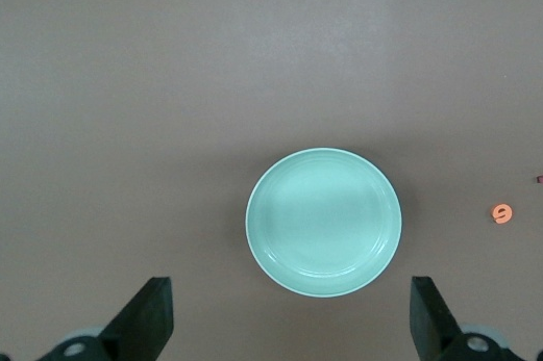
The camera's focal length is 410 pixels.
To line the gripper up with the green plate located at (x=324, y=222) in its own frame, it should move 18 mm to the right and 86 mm down.
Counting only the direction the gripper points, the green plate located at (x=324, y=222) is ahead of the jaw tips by 361 mm.
